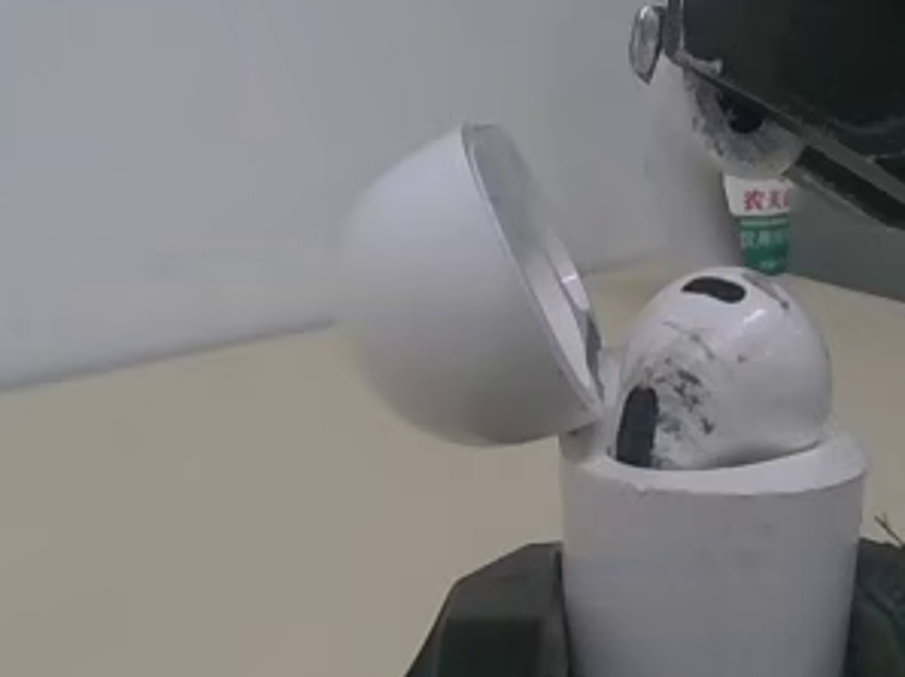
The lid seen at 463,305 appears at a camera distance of 7 centimetres.
